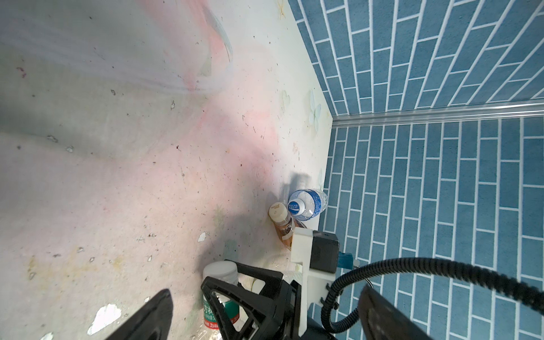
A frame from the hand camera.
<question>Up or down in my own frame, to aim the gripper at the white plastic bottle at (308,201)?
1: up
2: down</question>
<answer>2</answer>
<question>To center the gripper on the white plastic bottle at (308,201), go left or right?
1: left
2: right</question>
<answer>2</answer>
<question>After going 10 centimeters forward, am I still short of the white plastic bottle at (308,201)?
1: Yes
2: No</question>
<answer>1</answer>
